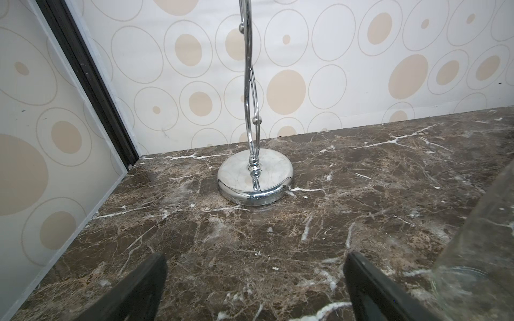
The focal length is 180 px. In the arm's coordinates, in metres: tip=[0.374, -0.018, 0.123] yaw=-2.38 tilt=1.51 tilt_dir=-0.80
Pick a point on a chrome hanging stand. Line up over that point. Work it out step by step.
Chrome hanging stand: pixel (254, 178)
Where the gripper would land: below the image
Gap right in the image ≈ -0.009 m
Gap up in the image ≈ 0.196 m
Image right, in the arm's axes = (cos(yaw), sin(yaw)) = (cos(-2.38), sin(-2.38)) = (-0.724, -0.690)
Image up, in the arm's axes = (-sin(yaw), cos(yaw)) = (0.690, -0.724)
Move = gap right · image right + gap up · image up = -0.009 · (-0.724, -0.690) + 0.196 · (0.690, -0.724) = (0.142, -0.136) m
New position = tip + move = (0.374, -0.018) + (0.142, -0.136) = (0.516, -0.154) m
Length of the move = √(0.142² + (-0.136)²) = 0.197 m
Lined up already (within 0.02 m)? 0.197 ≥ 0.02, so no
